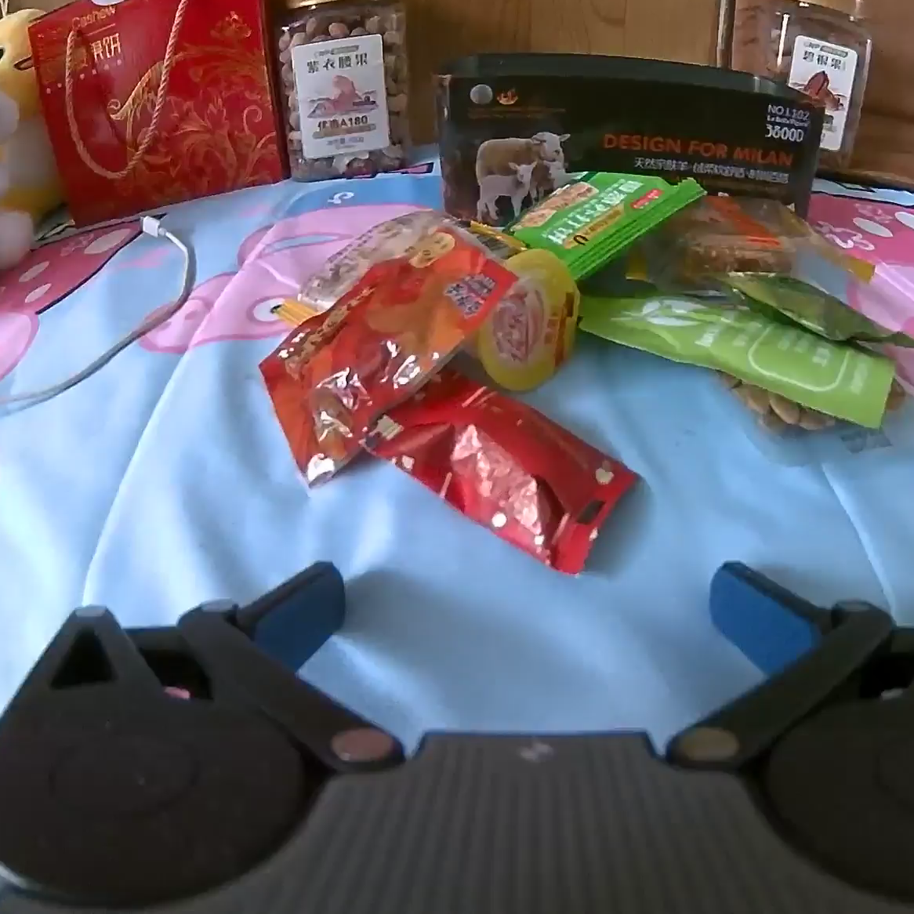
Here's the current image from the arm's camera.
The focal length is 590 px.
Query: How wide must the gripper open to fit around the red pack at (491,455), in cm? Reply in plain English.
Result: The red pack at (491,455) is approximately 3.6 cm in width.
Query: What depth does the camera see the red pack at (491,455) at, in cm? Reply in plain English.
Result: The range from the camera to the red pack at (491,455) is 15.7 cm.
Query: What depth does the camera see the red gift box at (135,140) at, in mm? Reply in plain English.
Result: The distance from the camera to the red gift box at (135,140) is 304 mm.
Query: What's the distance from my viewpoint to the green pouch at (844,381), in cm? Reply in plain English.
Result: The green pouch at (844,381) is at a depth of 16.9 cm.
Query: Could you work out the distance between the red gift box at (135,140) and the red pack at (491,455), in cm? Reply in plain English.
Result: Measured point to point, the red gift box at (135,140) and the red pack at (491,455) are 37.6 cm apart.
